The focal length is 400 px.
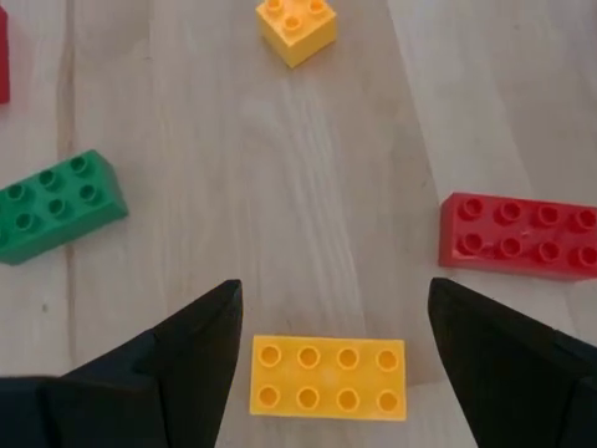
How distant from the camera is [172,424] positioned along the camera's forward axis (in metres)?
0.062

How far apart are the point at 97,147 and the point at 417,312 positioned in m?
0.186

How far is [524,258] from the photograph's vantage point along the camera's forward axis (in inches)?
6.87

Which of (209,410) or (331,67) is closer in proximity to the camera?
(209,410)

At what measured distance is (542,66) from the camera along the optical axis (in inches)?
8.61

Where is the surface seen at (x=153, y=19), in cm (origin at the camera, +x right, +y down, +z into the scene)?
(-8.6, -12.1, 23.6)

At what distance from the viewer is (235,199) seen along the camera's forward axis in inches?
8.06

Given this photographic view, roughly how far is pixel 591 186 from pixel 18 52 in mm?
324

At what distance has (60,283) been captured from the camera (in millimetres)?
197

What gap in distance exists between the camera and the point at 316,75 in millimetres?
222

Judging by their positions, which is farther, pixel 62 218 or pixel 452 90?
pixel 452 90

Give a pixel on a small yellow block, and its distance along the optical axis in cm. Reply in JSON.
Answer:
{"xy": [296, 28], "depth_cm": 20.6}

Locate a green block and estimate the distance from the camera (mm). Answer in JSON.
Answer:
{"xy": [49, 205], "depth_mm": 185}

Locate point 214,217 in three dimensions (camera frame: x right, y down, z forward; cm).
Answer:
(-4.3, -0.3, 20.3)

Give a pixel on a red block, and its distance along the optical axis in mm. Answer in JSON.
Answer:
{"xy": [518, 234], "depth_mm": 177}

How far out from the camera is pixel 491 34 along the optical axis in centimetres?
22.5

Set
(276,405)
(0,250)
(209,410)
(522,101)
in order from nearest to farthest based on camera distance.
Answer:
(209,410) < (276,405) < (0,250) < (522,101)

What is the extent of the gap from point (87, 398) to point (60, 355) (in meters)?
0.178

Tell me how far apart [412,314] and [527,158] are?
100mm

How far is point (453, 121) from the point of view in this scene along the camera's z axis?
21.2 cm
